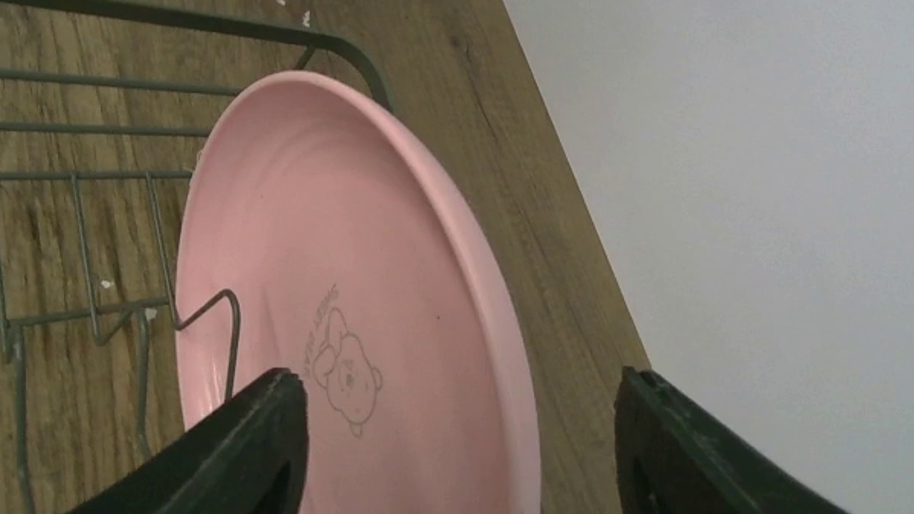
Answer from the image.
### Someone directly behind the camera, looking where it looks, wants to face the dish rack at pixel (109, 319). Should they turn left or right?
left

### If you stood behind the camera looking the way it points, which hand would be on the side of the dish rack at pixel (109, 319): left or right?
left

